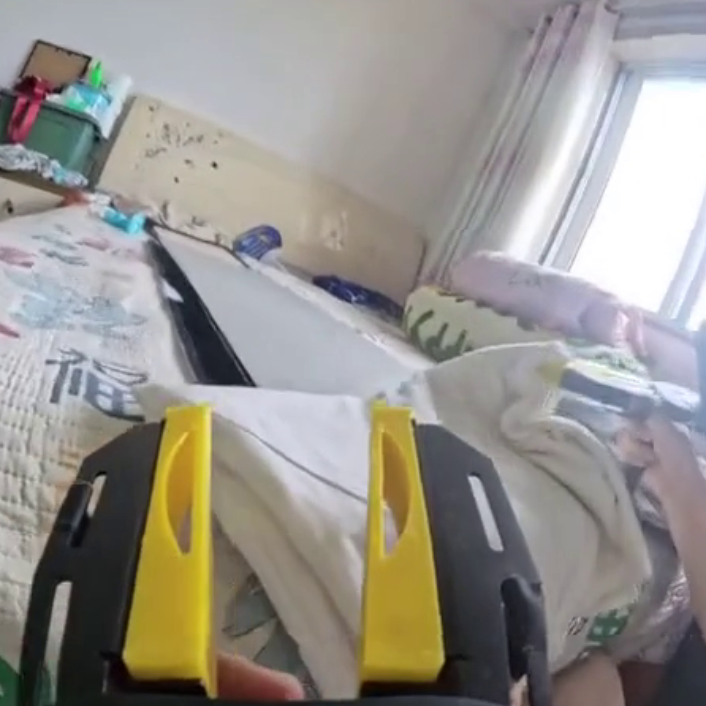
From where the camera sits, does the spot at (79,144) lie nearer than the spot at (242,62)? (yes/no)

yes

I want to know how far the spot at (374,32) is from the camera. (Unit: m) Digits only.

3.21

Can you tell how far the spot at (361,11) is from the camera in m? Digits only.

3.11

